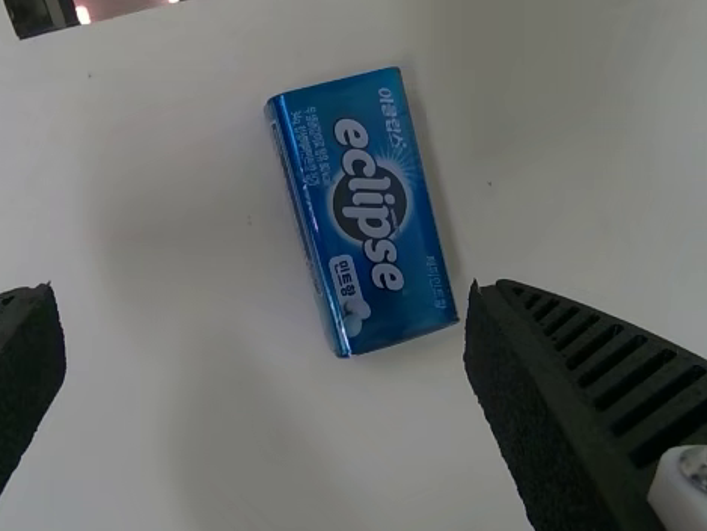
What would you say the width of the blue box is?
[A] 0.039 m
[B] 0.079 m
[A] 0.039 m
Report the longest visible dimension of the blue box.
[A] 0.076 m
[B] 0.163 m
[A] 0.076 m
Along the viewing direction, how far away is the blue box?
[A] 0.079 m
[B] 0.733 m
[C] 0.166 m
[D] 0.349 m
[C] 0.166 m
